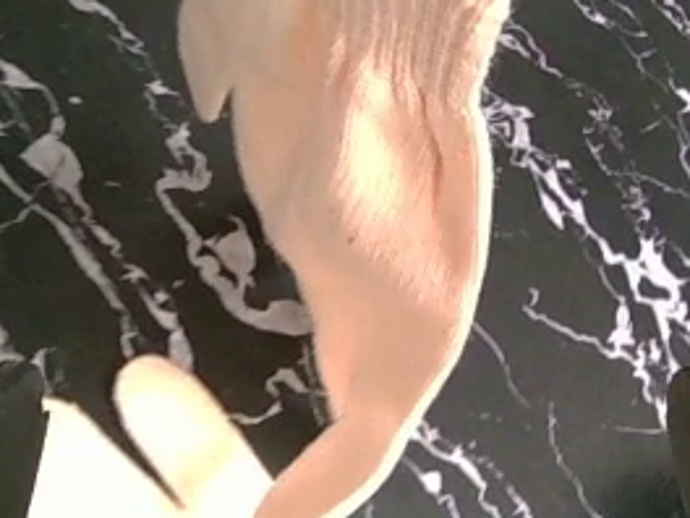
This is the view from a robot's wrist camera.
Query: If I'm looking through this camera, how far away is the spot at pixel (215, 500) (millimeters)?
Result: That's 293 mm.
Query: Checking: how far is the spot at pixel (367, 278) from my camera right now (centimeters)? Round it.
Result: That's 22 cm.
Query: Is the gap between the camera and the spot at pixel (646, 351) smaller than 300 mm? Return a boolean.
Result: False
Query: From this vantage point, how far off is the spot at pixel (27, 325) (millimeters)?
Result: Around 289 mm.
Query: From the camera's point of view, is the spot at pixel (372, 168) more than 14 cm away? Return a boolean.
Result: True
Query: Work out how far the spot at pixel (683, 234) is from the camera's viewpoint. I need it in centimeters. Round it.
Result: Maybe 43 cm.
